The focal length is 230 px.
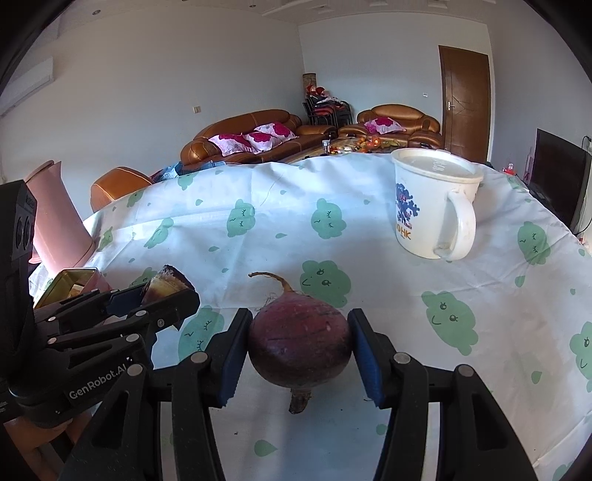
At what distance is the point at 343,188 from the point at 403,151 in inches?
4.07

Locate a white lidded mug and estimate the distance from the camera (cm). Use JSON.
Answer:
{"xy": [433, 207], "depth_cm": 17.3}

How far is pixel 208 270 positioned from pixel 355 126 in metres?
3.378

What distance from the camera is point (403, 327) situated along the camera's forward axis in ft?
0.507

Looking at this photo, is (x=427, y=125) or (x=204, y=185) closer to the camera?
(x=204, y=185)

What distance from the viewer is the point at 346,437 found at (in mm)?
99

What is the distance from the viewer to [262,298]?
0.648ft

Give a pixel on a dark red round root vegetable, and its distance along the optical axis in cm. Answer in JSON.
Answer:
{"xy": [300, 340], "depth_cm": 8.8}

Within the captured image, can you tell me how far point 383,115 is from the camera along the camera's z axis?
9.385 ft

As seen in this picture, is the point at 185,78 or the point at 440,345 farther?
the point at 185,78

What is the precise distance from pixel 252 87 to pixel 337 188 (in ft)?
11.519

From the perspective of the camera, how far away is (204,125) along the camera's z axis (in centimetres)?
238.3

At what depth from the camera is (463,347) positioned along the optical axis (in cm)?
12.7

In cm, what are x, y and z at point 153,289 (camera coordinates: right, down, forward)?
(-10.4, 2.5, 13.7)

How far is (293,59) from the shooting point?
3080 millimetres

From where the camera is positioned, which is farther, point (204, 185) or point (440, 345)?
point (204, 185)

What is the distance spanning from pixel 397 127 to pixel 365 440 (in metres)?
3.426

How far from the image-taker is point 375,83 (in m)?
2.904

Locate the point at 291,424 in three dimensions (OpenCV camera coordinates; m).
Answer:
(-0.005, 0.103, 0.110)
